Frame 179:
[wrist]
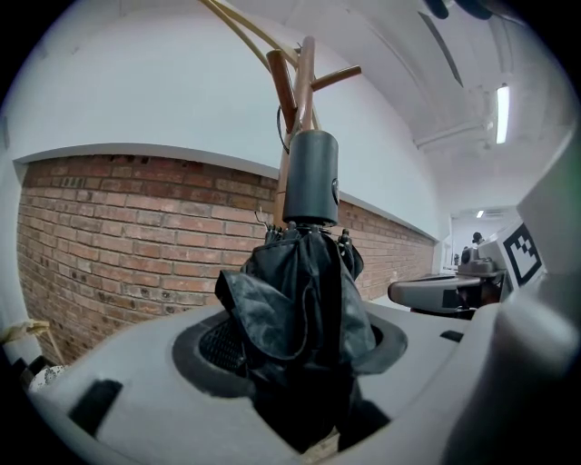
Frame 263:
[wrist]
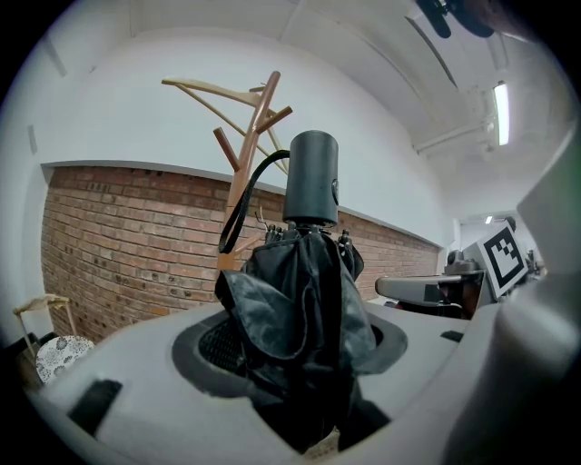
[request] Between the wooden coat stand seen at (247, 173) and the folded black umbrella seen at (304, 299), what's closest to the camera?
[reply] the folded black umbrella
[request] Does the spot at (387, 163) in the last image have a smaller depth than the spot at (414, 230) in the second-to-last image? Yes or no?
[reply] yes
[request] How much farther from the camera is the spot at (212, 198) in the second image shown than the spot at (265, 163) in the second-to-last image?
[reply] 0.178m
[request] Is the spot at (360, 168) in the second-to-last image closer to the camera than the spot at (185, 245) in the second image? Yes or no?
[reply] no
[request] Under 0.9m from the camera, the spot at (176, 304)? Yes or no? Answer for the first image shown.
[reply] yes
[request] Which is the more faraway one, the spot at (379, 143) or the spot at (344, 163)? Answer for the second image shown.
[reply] the spot at (379, 143)
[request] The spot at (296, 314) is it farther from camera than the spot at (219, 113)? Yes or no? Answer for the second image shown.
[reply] no
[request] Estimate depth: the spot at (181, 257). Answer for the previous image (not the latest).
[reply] approx. 0.430m
